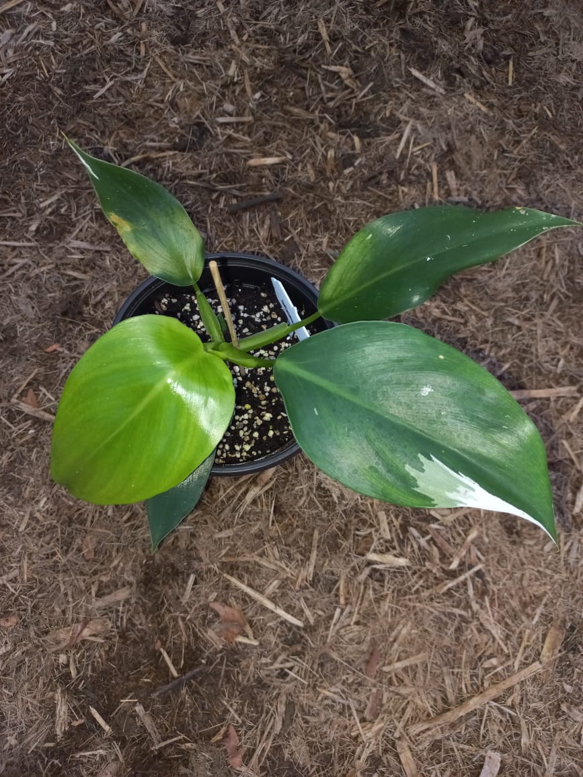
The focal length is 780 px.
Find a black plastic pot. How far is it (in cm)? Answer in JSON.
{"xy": [245, 277], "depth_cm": 58.6}
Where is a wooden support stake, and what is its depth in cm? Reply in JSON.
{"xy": [223, 300], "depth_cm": 46.6}
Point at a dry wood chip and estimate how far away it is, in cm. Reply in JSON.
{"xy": [477, 700], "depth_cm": 64.1}
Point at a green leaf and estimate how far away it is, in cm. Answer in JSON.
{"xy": [413, 421], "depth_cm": 42.1}
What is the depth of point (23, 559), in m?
0.64
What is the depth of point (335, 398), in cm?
43.9
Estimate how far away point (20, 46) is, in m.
0.68
